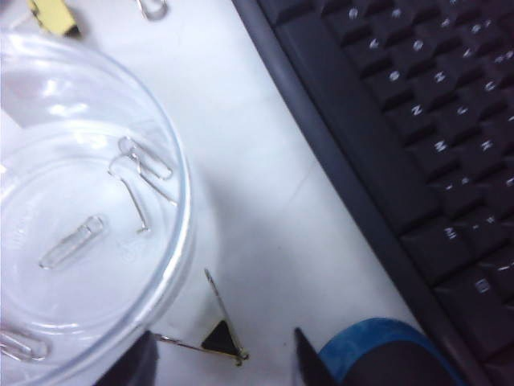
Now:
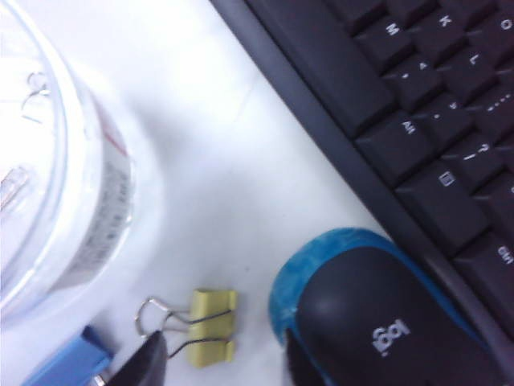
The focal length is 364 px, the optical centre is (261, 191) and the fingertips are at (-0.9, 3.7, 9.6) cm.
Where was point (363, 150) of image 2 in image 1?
[407, 248]
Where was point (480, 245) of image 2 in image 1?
[511, 354]
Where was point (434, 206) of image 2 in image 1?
[469, 309]
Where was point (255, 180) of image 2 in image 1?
[301, 257]
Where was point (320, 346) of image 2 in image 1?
out of view
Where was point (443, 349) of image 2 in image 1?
out of view
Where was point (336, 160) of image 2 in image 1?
[380, 252]
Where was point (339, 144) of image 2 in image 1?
[385, 238]
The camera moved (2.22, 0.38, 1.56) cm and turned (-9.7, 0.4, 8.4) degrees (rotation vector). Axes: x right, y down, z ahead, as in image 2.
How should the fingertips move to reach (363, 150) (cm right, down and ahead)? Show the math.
Match in image 1: (407, 248)
Lens distortion: small
With the camera's turn undone = (407, 248) rotated by (9.7, -0.4, -8.4) degrees = (405, 165)
Parallax in x = 405 − 363 = 42 px
Pixels from centre = 405 − 261 = 144 px
Depth = (focal length × move right − pixels from centre × move ahead) ÷ parallax = (364 × 2.22 − 144 × 1.56) ÷ 42 = (808.08 − 224.64) ÷ 42 = 583.44 ÷ 42 = 13.9 cm
Right of the camera = (x − centre x) × depth ÷ focal length = (363 − 261) × 13.9 ÷ 364 = 3.9 cm
Down from the camera = (y − centre y) × depth ÷ focal length = (150 − 191) × 13.9 ÷ 364 = -1.6 cm
Offset = (right, down, depth) − fingertips = (3.9, -1.6, 13.9) − (-0.9, 3.7, 9.6) = (4.8, -5.3, 4.3) cm
Would the fingertips close on that exact spot? no
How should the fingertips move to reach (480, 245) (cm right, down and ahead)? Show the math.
Match in image 1: (511, 354)
Lens distortion: small
With the camera's turn undone = (511, 354) rotated by (9.7, -0.4, -8.4) degrees = (511, 249)
Parallax in x = 511 − 480 = 31 px
Pixels from centre = 511 − 261 = 250 px
Depth = (focal length × move right − pixels from centre × move ahead) ÷ parallax = (364 × 2.22 − 250 × 1.56) ÷ 31 = (808.08 − 390) ÷ 31 = 418.08 ÷ 31 = 13.5 cm
Right of the camera = (x − centre x) × depth ÷ focal length = (480 − 261) × 13.5 ÷ 364 = 8.1 cm
Down from the camera = (y − centre y) × depth ÷ focal length = (245 − 191) × 13.5 ÷ 364 = 2.0 cm
Offset = (right, down, depth) − fingertips = (8.1, 2.0, 13.5) − (-0.9, 3.7, 9.6) = (9.0, -1.7, 3.9) cm
Would the fingertips close on that exact spot? no
